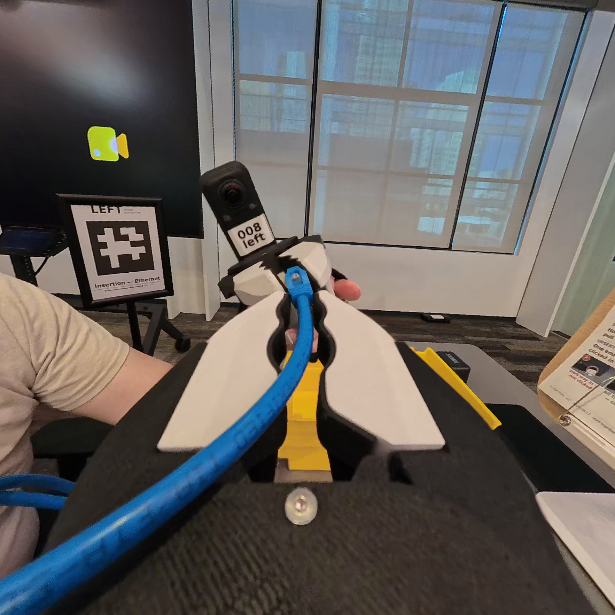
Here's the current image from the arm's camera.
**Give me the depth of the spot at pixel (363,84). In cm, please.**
Roughly 253 cm.

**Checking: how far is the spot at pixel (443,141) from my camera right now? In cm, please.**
It's 271 cm away.

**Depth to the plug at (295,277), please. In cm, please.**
It's roughly 15 cm from the lens.

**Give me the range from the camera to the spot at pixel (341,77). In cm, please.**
That's 251 cm.

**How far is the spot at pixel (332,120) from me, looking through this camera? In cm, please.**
It's about 262 cm away.

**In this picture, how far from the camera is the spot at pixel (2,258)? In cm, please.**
Close to 235 cm.

